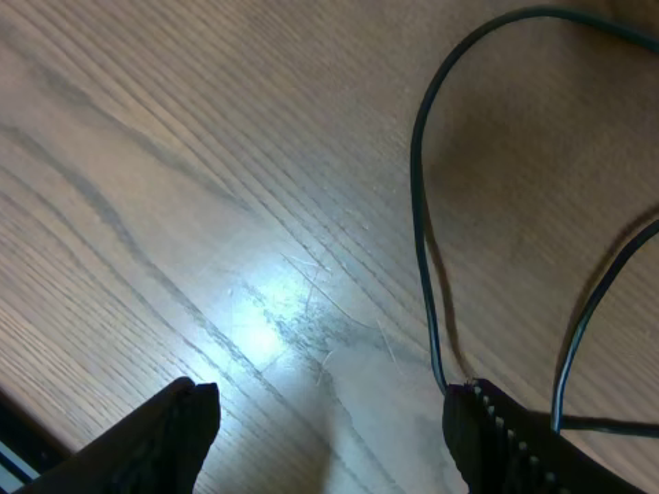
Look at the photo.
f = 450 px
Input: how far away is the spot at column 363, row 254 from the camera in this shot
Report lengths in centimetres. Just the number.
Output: 24.1
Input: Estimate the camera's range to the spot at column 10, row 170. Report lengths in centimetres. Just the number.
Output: 26.8
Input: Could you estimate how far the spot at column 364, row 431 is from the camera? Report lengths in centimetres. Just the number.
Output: 25.4
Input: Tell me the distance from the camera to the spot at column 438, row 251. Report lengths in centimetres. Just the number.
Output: 23.4
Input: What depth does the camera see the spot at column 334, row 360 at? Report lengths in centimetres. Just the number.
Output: 25.1
